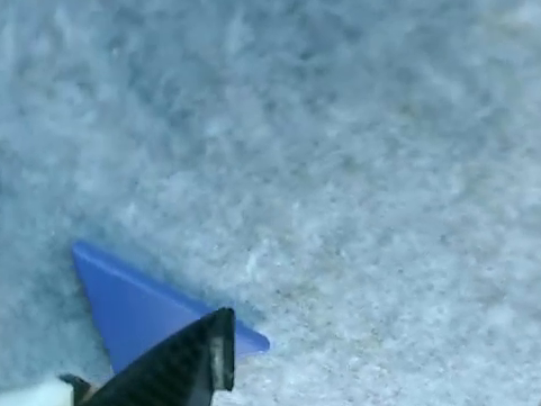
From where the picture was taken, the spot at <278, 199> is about 146 mm away.
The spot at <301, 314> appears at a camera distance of 160 mm.
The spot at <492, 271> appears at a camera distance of 155 mm.
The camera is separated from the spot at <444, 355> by 166 mm.
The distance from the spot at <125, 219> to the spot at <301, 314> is 62 mm.
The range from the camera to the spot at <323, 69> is 134 mm.
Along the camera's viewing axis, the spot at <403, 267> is 154 mm out.
